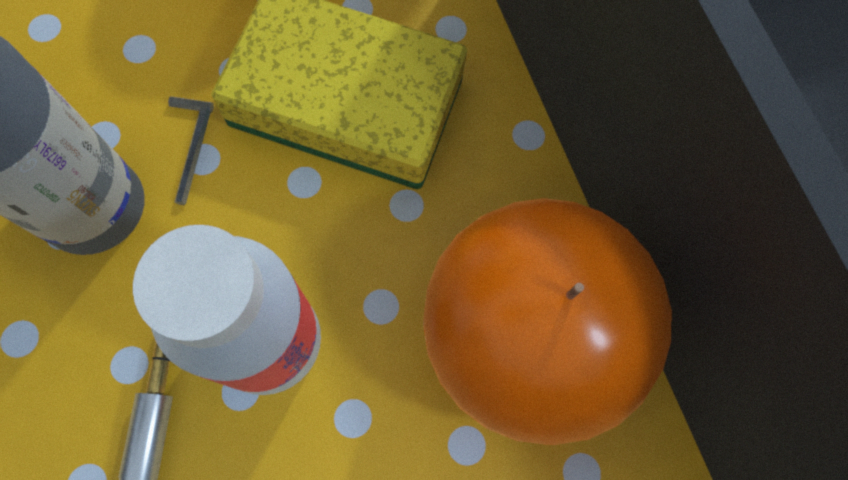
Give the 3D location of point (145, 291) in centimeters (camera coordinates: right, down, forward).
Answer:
(-7.0, 1.3, 16.7)

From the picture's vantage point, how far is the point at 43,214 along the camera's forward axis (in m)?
0.223

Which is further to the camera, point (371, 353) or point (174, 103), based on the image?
point (174, 103)

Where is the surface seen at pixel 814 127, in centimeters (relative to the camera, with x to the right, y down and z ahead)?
(9.3, -2.7, 15.9)

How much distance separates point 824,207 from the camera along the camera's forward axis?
0.501 feet

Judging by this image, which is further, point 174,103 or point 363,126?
point 174,103

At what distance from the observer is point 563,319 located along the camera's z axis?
0.189 meters

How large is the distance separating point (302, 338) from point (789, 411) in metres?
0.146

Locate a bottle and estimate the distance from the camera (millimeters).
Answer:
[226,310], 166 millimeters

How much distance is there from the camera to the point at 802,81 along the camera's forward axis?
0.298 metres

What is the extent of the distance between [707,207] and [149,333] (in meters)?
0.204

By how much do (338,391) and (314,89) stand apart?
118mm

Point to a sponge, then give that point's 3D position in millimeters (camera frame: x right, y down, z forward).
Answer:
(342,86), at (-32, -60, 263)

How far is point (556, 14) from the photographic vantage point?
25.1cm

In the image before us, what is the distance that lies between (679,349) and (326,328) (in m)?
0.132

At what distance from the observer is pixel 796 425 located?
18.6 cm

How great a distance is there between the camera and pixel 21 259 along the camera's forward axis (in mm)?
265

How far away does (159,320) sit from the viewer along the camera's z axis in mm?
165

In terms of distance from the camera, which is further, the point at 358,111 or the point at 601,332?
the point at 358,111
